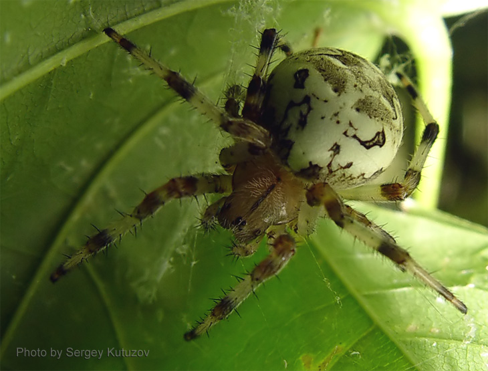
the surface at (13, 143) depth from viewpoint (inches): 1.7
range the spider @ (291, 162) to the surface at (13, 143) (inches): 0.7
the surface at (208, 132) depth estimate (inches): 2.0
